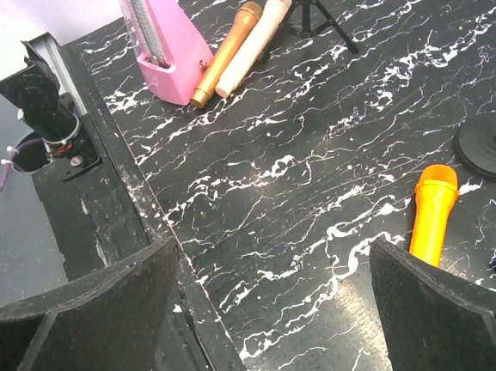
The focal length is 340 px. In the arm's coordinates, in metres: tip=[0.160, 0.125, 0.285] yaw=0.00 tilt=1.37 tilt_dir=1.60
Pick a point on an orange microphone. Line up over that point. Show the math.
Orange microphone: pixel (436, 190)
Where the gripper would land: (306, 332)
Gap right in the picture ≈ 0.161 m
Gap up in the picture ≈ 0.148 m
Picture right, in the arm's axes = (cos(yaw), sin(yaw)) = (cos(0.00), sin(0.00)) = (1.000, 0.000)
Picture up, in the arm's axes = (-sin(yaw), cos(yaw)) = (0.000, 1.000)
Move = gap right × picture right + gap up × picture up = 0.161 × (1.000, 0.000) + 0.148 × (0.000, 1.000) = (0.161, 0.148) m
New position = tip + move = (0.160, 0.125) + (0.161, 0.148) = (0.321, 0.273) m
Length of the move = √(0.161² + 0.148²) = 0.219 m
Lined up to begin with (within 0.02 m)? 0.219 ≥ 0.02, so no
